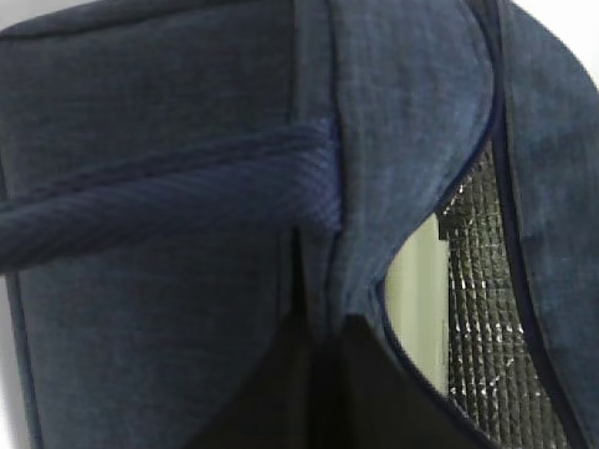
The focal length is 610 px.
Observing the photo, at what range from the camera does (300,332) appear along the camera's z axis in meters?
0.108

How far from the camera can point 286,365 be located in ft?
0.312

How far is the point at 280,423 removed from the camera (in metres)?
0.079

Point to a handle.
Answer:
[165,200]

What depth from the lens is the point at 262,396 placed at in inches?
3.40

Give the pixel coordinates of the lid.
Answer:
(416, 292)

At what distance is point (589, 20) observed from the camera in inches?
17.95

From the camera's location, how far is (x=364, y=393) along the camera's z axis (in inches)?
3.45

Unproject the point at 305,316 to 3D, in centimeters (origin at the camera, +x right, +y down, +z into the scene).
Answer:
(0.1, 1.7, 11.5)

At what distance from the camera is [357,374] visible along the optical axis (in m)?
0.093

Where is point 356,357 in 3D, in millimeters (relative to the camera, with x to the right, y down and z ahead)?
(9, 21, 98)

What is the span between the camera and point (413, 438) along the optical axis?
7.6 centimetres
